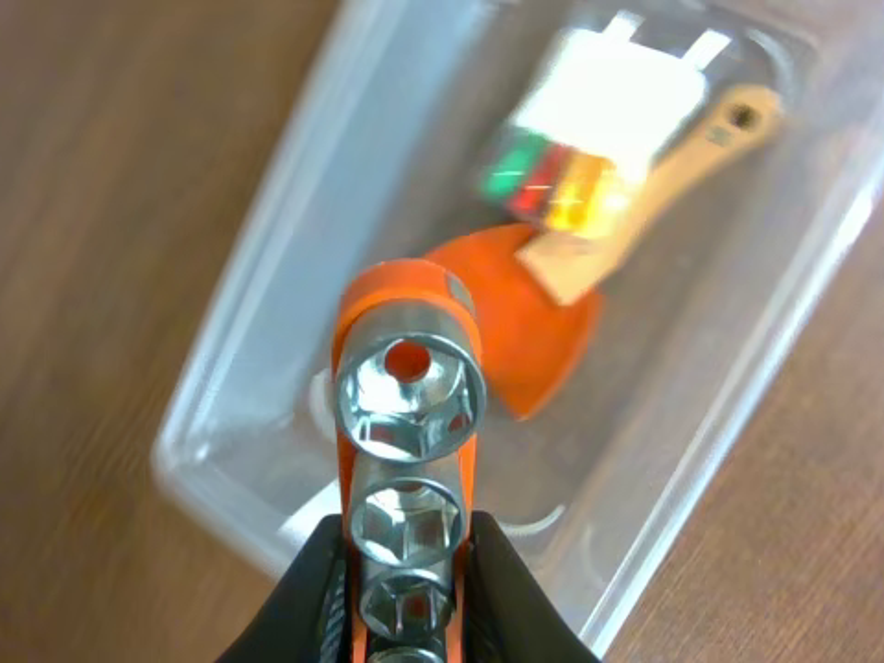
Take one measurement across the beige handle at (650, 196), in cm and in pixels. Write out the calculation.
True size ≈ 13.8 cm
Edge pixels: (540, 281), (780, 98)
Size in pixels = √((780 − 540)² + (281 − 98)²) = 302 px
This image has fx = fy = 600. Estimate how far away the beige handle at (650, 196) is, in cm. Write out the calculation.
Distance = focal length × true size ÷ size in pixels = 600 × 13.8 ÷ 302 = 27.4 cm
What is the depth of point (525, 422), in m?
0.31
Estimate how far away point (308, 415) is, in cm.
34.1
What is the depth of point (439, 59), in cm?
28.2
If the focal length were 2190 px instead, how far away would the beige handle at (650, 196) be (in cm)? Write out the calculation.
Distance = focal length × true size ÷ size in pixels = 2190 × 13.8 ÷ 302 = 100.1 cm
